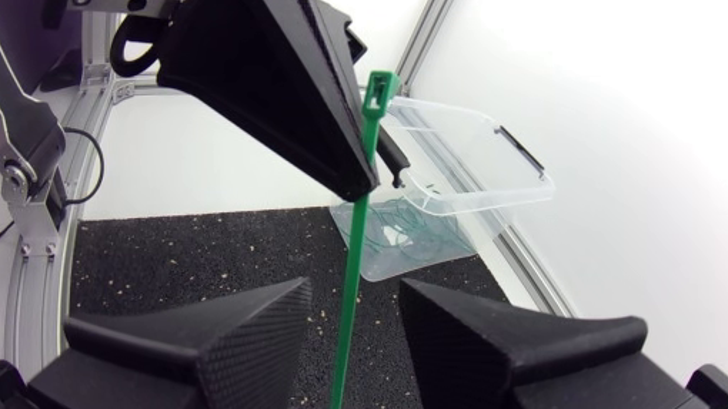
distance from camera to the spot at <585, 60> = 42.7 cm
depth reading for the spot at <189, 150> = 46.4 cm
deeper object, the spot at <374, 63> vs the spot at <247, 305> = The spot at <374, 63>
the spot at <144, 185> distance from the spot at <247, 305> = 41.3 cm
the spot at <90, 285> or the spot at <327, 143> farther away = The spot at <90, 285>
